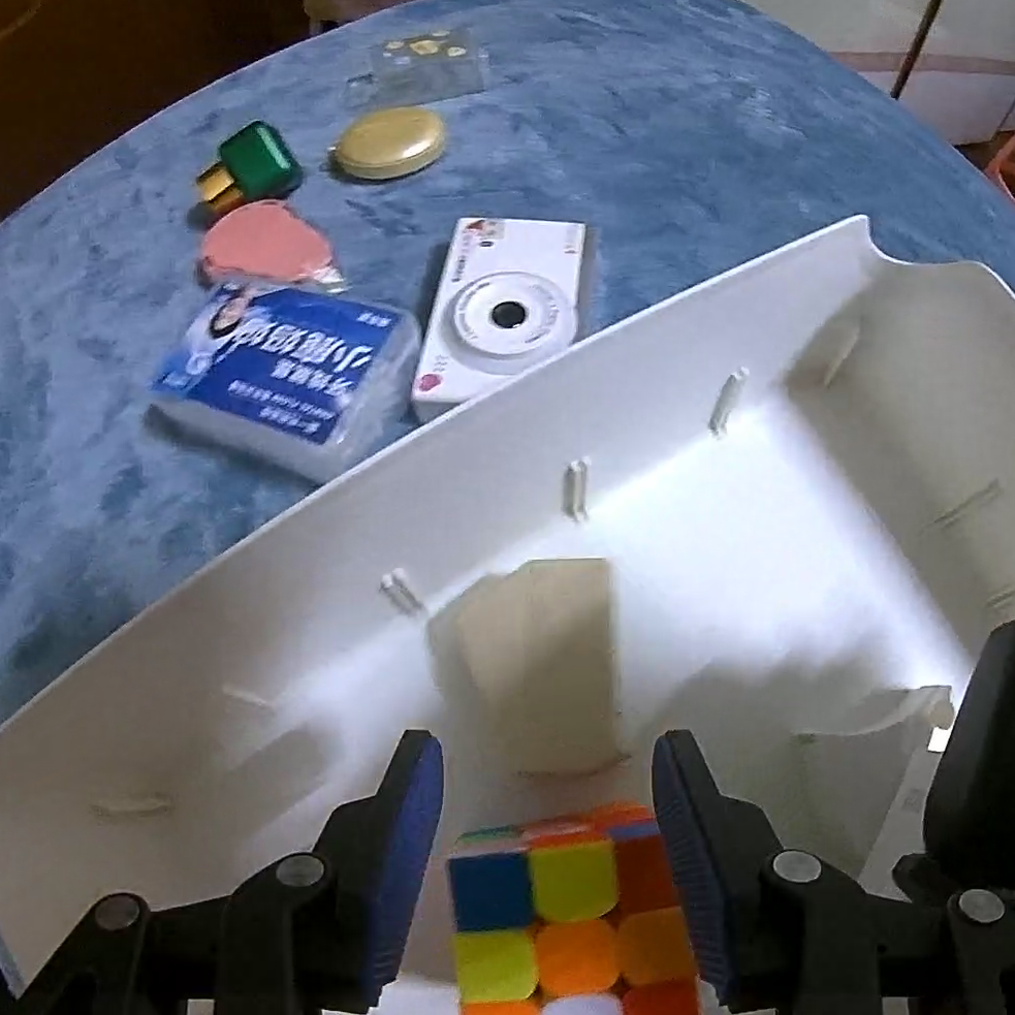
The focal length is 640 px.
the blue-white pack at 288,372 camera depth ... 18.3 cm.
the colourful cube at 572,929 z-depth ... 12.3 cm.
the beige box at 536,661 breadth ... 3.9 cm.
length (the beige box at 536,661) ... 5.8 cm.
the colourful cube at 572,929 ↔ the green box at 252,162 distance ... 31.1 cm.
